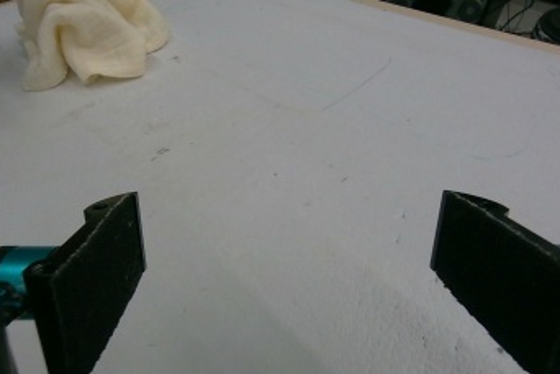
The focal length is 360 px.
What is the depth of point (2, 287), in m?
0.07
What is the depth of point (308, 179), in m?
0.23
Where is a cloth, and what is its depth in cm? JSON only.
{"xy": [87, 38], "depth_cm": 31.4}
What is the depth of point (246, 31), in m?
0.39
